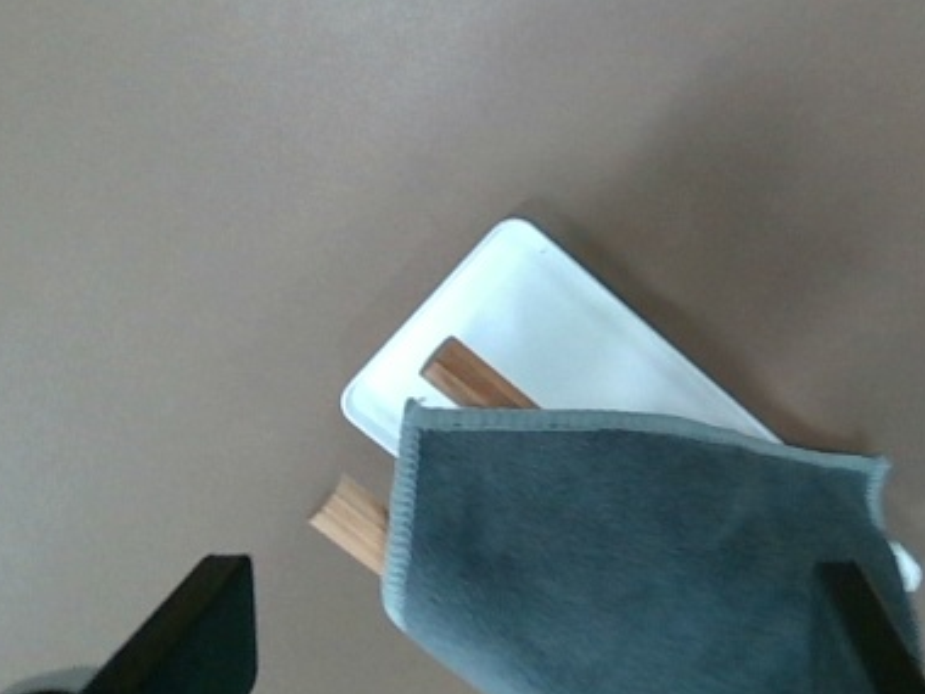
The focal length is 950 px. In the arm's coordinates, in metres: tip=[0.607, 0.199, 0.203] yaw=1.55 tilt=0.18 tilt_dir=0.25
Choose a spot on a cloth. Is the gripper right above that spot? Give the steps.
Cloth: pixel (602, 566)
Where the gripper would land: (543, 243)
Error right in the image ≈ 0.015 m
Error up in the image ≈ -0.057 m
Image right, in the arm's axes = (cos(yaw), sin(yaw)) = (cos(1.55), sin(1.55)) = (0.021, 1.000)
Image up, in the arm's axes = (-sin(yaw), cos(yaw)) = (-1.000, 0.021)
Move = error right · image right + error up · image up = 0.015 · (0.021, 1.000) + (-0.057) · (-1.000, 0.021) = (0.057, 0.014) m
New position = tip + move = (0.607, 0.199) + (0.057, 0.014) = (0.664, 0.213) m
Length of the move = √(0.057² + 0.014²) = 0.059 m
Lined up (within 0.02 m)? 0.059 ≥ 0.02, so no
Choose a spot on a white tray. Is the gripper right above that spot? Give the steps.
White tray: pixel (522, 303)
Where the gripper would land: (543, 243)
Error right in the image ≈ -0.009 m
Error up in the image ≈ -0.023 m
Image right, in the arm's axes = (cos(yaw), sin(yaw)) = (cos(1.55), sin(1.55)) = (0.021, 1.000)
Image up, in the arm's axes = (-sin(yaw), cos(yaw)) = (-1.000, 0.021)
Move = error right · image right + error up · image up = -0.009 · (0.021, 1.000) + (-0.023) · (-1.000, 0.021) = (0.023, -0.009) m
New position = tip + move = (0.607, 0.199) + (0.023, -0.009) = (0.630, 0.190) m
Length of the move = √(0.023² + (-0.009)²) = 0.025 m
Lined up (within 0.02 m)? 0.025 ≥ 0.02, so no
